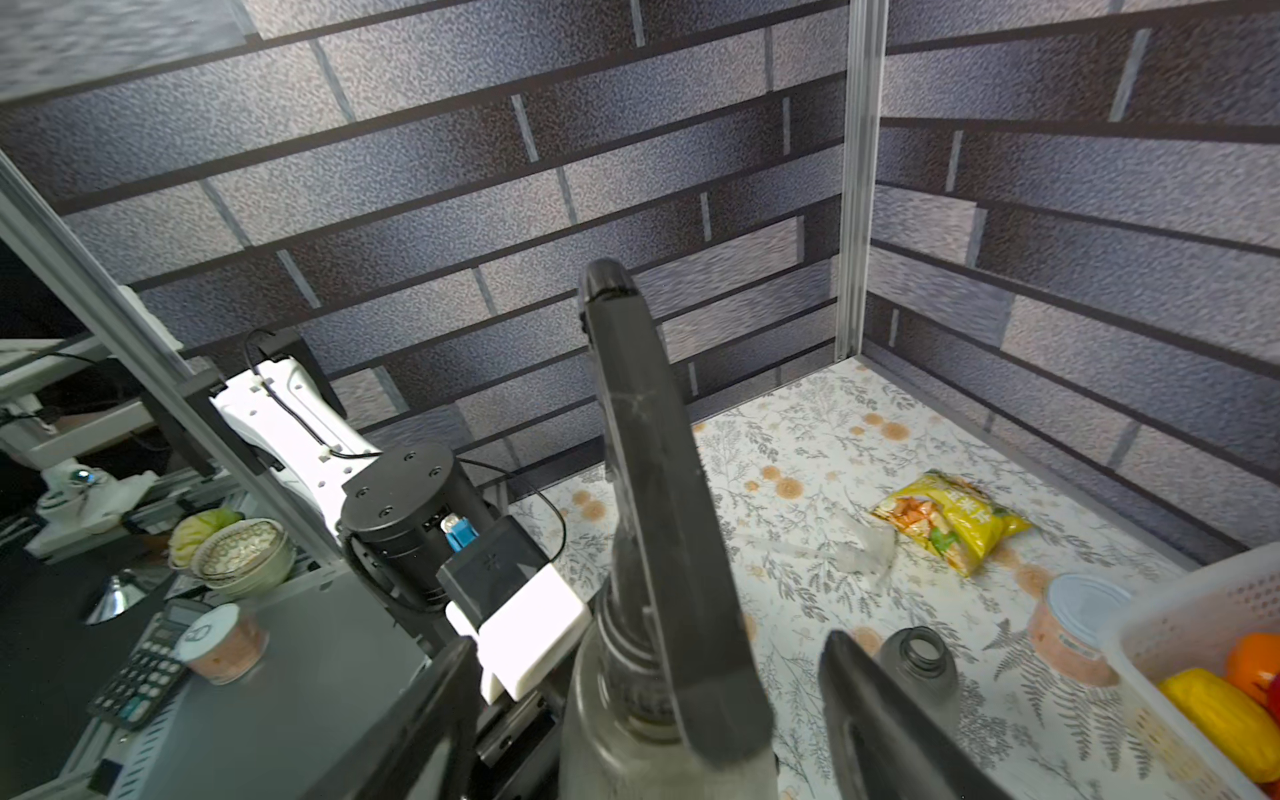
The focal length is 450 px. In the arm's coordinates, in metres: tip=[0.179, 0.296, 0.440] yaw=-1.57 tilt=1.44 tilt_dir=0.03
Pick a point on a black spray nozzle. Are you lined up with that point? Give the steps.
Black spray nozzle: pixel (645, 449)
Going straight down, the gripper lands at: (649, 659)
Offset right in the image ≈ 0.007 m
Offset up in the image ≈ 0.010 m
Image right, in the arm's axes = (cos(yaw), sin(yaw)) = (cos(-1.57), sin(-1.57)) = (0.001, -1.000)
Image up, in the arm's axes = (-sin(yaw), cos(yaw)) = (1.000, 0.001)
Move = offset right × image right + offset up × image up = 0.007 × (0.001, -1.000) + 0.010 × (1.000, 0.001) = (0.010, -0.007) m
Target = tip + move = (0.179, 0.296) + (0.010, -0.007) = (0.189, 0.289) m
Distance to move = √(0.010² + (-0.007)²) = 0.012 m
Lined up (within 0.02 m)? 0.012 < 0.02, so yes
